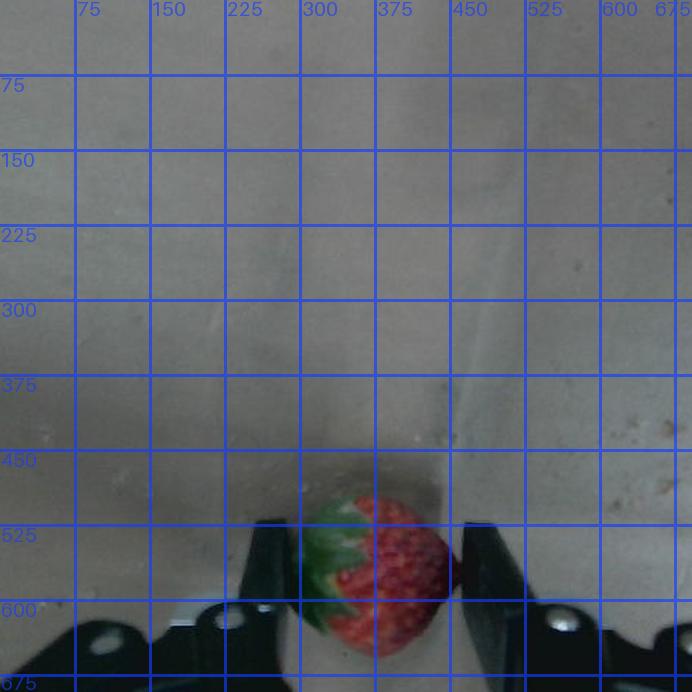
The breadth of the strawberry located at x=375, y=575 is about 0.03 m.
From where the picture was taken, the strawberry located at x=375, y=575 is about 0.13 m away.
